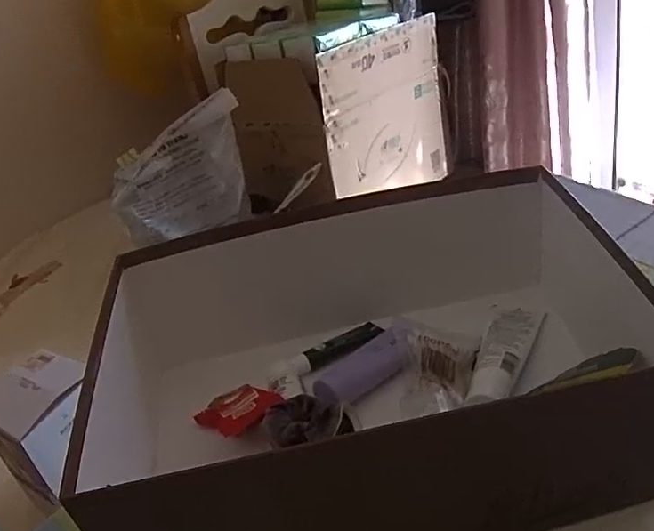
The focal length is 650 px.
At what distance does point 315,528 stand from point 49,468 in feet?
1.671

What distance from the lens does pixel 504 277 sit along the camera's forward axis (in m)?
0.555

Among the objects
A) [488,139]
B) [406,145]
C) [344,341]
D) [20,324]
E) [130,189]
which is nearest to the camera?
[344,341]

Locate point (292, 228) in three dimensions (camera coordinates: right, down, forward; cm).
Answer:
(-2.7, -2.9, 51.2)

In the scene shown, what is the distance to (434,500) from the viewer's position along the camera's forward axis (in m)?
0.328

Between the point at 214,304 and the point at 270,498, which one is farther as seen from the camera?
the point at 214,304

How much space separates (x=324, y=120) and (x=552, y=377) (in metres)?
0.832

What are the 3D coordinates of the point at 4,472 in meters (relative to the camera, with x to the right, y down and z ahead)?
(-0.503, 0.282, 0.892)

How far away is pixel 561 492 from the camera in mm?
338

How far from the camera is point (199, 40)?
1417 mm

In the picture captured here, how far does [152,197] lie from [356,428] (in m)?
0.878

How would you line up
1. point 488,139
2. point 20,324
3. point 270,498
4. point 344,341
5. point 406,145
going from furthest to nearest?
point 488,139, point 406,145, point 20,324, point 344,341, point 270,498

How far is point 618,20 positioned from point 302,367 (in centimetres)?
159.4

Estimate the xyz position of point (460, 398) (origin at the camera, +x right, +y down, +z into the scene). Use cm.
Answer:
(9.1, 9.0, 44.2)

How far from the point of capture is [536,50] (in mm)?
1504

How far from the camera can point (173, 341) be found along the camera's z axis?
21.60 inches

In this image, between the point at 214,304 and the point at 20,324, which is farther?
the point at 20,324

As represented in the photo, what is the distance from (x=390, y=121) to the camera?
53.46 inches

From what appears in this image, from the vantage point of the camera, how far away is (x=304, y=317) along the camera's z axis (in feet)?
1.820

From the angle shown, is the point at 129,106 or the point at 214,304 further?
the point at 129,106

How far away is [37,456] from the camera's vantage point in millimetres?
696

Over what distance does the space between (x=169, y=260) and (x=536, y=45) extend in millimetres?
1277

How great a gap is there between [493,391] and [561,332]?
0.113m
